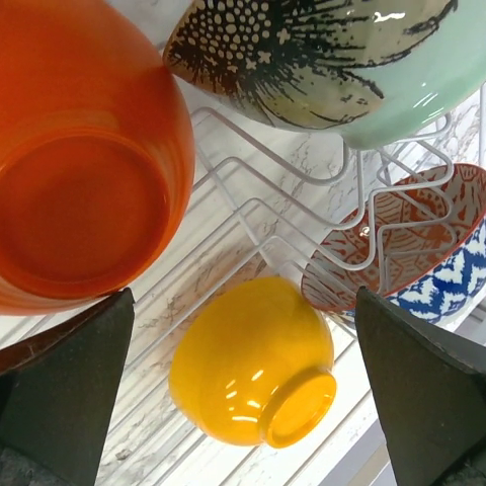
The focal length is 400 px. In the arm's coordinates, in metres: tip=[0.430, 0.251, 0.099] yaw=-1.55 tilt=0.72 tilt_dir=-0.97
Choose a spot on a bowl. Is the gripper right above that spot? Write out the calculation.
Bowl: at (252, 380)
Spot straight below the gripper: (147, 223)
Gap right in the picture ≈ 0.020 m
Gap up in the picture ≈ -0.072 m
Picture right, in the arm's axes = (cos(yaw), sin(yaw)) = (cos(-1.55), sin(-1.55)) = (0.021, -1.000)
Picture up, in the arm's axes = (-sin(yaw), cos(yaw)) = (1.000, 0.021)
Move = gap right × picture right + gap up × picture up = 0.020 × (0.021, -1.000) + (-0.072) × (1.000, 0.021) = (-0.072, -0.022) m
New position = tip + move = (0.430, 0.251) + (-0.072, -0.022) = (0.358, 0.229) m
Length of the move = √((-0.072)² + (-0.022)²) = 0.075 m
Lined up (within 0.02 m)? 0.075 ≥ 0.02, so no
